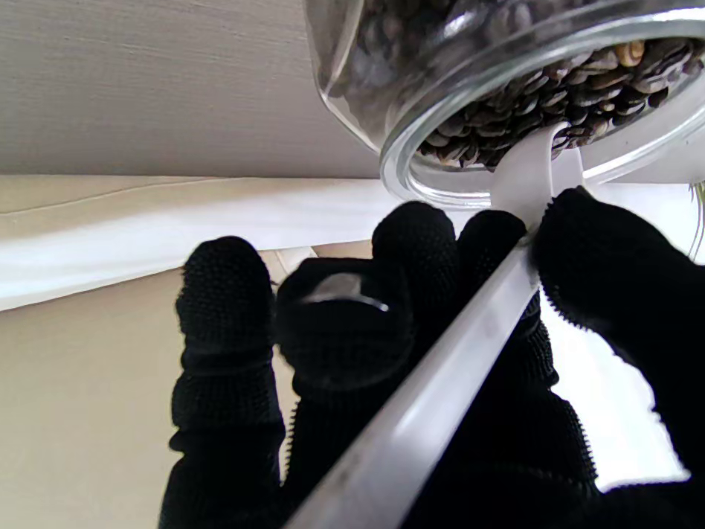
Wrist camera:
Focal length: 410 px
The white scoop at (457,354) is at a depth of 7 centimetres.
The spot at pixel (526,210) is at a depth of 11 centimetres.
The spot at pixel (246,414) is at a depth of 11 centimetres.
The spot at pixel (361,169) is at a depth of 41 centimetres.
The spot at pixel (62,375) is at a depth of 30 centimetres.
